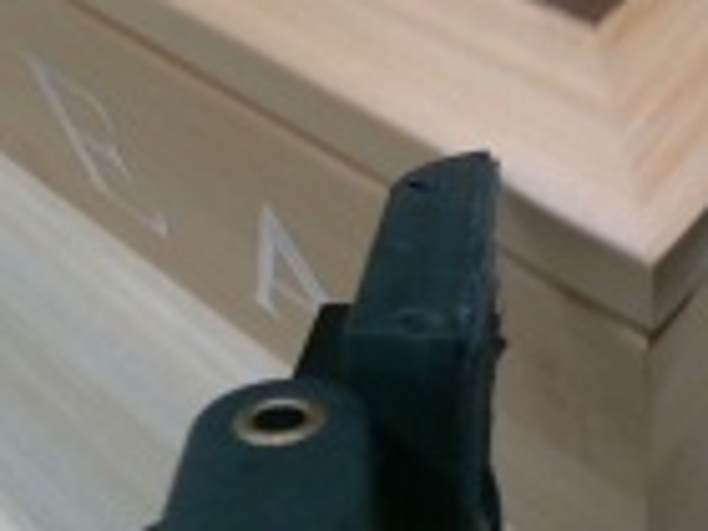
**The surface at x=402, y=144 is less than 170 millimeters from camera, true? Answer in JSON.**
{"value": true}

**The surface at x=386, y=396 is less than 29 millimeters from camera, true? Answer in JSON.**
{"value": false}

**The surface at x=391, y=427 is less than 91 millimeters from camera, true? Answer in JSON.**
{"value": true}

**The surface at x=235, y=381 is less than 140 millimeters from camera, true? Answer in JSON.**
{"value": false}

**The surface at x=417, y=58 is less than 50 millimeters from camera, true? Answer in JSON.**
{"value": false}

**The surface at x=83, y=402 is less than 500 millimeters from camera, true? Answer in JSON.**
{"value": true}

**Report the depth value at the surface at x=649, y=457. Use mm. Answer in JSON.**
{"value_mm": 129}

